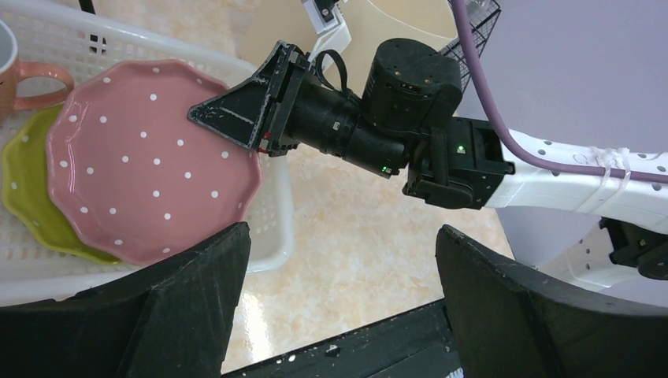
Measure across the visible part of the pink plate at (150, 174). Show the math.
Real size ≈ 14.9 cm
Edges: (55, 204), (206, 129)
Apparent size = √((206 − 55)² + (204 − 129)²) = 169 px
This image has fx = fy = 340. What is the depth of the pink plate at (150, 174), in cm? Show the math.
Depth = focal length × real size / apparent size = 340 × 14.9 / 169 = 30.0 cm
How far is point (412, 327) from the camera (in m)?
0.557
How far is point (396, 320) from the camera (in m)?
0.544
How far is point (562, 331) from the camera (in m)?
0.064
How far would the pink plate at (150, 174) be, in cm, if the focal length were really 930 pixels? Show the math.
Depth = focal length × real size / apparent size = 930 × 14.9 / 169 = 82.0 cm
